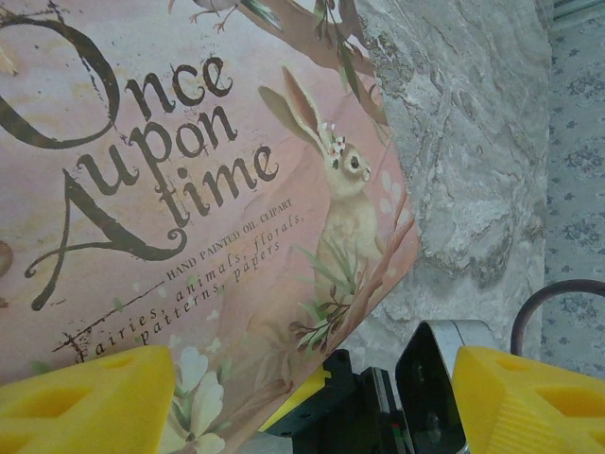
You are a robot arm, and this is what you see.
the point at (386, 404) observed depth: 16.6 centimetres
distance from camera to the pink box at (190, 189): 9.9 centimetres
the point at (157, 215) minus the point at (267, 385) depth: -2.5 centimetres
